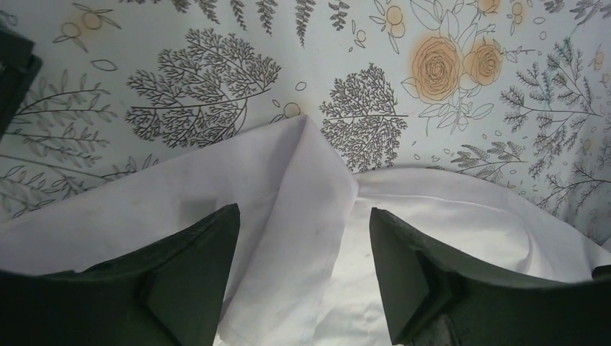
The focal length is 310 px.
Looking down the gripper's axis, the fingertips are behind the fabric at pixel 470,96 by 9.2 centimeters.
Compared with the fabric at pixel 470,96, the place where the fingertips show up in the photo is lower.
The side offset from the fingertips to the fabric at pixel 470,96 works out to 11.1 centimeters right.
